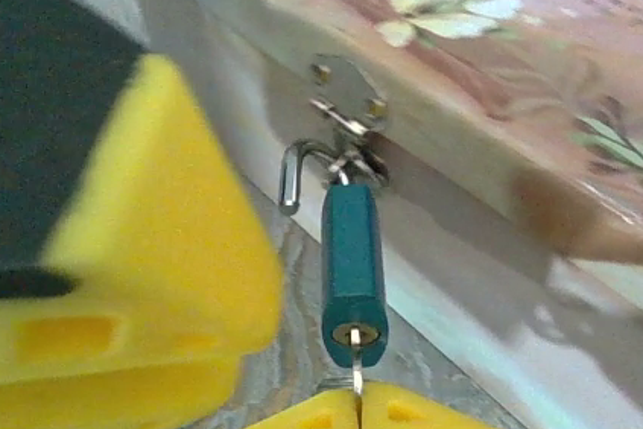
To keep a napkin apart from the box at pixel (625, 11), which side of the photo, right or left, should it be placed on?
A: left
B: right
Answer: A
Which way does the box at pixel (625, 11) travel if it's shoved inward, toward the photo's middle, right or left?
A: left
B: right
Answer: A
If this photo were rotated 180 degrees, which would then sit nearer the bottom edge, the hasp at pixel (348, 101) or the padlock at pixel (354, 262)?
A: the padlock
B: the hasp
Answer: B
